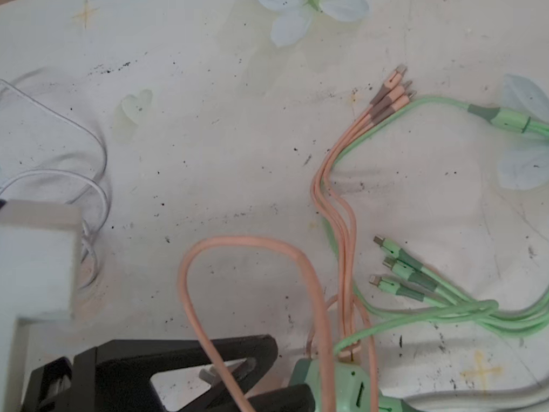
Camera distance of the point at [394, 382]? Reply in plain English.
Somewhere near 23.0 centimeters.

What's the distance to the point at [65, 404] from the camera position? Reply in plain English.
Roughly 15.1 centimeters.

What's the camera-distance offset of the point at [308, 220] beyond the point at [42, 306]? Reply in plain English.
My estimate is 16.9 centimeters.

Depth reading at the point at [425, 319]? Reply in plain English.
Maybe 23.1 centimeters.

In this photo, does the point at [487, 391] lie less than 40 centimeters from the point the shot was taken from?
yes

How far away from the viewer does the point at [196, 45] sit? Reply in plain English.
It's about 36.8 centimeters away.

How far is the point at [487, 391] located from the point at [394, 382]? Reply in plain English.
Roughly 5.9 centimeters in a straight line.

